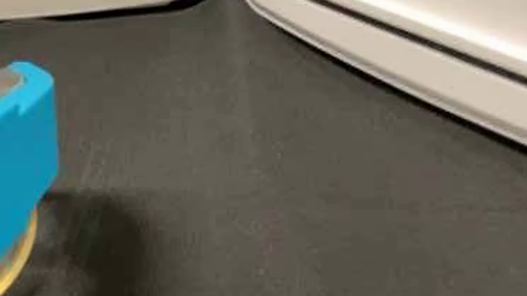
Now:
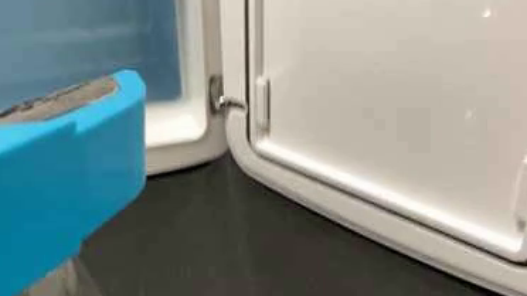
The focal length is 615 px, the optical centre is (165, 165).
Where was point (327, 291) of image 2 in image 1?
[366, 178]
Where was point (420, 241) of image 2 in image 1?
[516, 109]
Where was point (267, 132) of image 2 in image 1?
out of view
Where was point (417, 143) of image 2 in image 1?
out of view
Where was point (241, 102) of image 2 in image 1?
out of view
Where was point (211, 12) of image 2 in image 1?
out of view
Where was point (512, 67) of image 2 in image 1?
out of view
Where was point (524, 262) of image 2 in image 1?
out of view
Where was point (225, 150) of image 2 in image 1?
out of view
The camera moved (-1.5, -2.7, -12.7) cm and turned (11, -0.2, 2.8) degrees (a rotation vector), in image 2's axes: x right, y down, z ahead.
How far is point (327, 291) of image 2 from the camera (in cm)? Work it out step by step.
Same point in image 1: (366, 178)
Lens distortion: small
Corrected for the turn = (366, 178) rotated by (-11, 0.2, -2.8) degrees = (376, 288)
Parallax in x = 376 - 327 = 49 px
Pixels from centre = 376 - 165 = 211 px
Depth = (focal length × move right - pixels from centre × move ahead) / parallax = (615 × (-1.5) - 211 × (-12.7)) / 49 = (-922.5 - (-2679.7)) / 49 = 1757.2 / 49 = 35.9 cm
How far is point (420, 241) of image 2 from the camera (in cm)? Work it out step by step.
Same point in image 1: (516, 109)
Lens distortion: small
Corrected for the turn = (516, 109) rotated by (-11, 0.2, -2.8) degrees = (518, 210)
Parallax in x = 518 - 420 = 98 px
Pixels from centre = 518 - 165 = 353 px
Depth = (focal length × move right - pixels from centre × move ahead) / parallax = (615 × (-1.5) - 353 × (-12.7)) / 98 = (-922.5 - (-4483.1)) / 98 = 3560.6 / 98 = 36.3 cm
